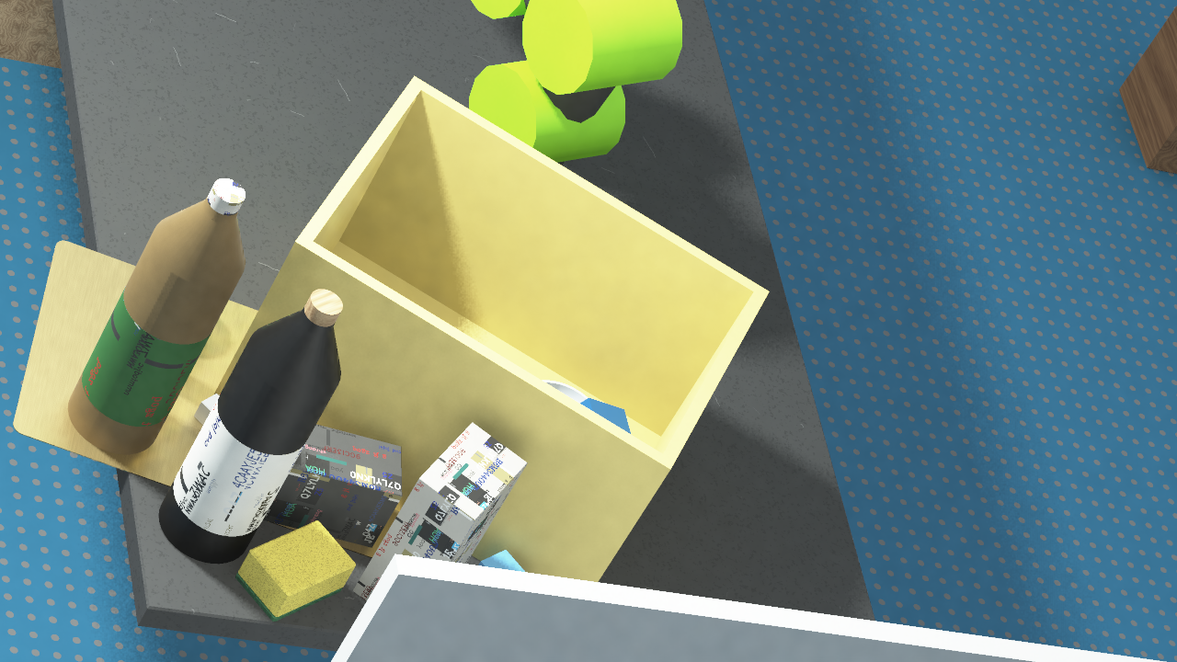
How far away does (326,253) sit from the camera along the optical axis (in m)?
4.014

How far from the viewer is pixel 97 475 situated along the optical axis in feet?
17.492

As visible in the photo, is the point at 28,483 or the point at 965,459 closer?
the point at 28,483

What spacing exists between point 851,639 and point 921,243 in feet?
9.170

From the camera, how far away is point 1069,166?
6.586 metres

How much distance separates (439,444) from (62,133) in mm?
1761

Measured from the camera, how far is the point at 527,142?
431.3 cm

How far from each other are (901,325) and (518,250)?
1.938m

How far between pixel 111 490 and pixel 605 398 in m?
1.136

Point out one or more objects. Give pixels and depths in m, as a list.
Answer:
- box (341,486): 4.039 m

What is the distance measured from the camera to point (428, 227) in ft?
14.170

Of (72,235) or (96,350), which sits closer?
(96,350)

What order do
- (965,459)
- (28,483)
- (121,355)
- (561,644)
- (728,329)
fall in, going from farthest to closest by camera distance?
(965,459), (28,483), (728,329), (121,355), (561,644)

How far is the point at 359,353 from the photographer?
405.6cm

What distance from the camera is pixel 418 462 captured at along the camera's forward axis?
13.470 ft

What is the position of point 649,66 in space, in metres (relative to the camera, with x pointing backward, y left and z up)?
(-4.279, -0.059, 0.257)

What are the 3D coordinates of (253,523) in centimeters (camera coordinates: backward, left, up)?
(-398.1, 30.3, -17.4)

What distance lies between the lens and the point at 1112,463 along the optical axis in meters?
6.150
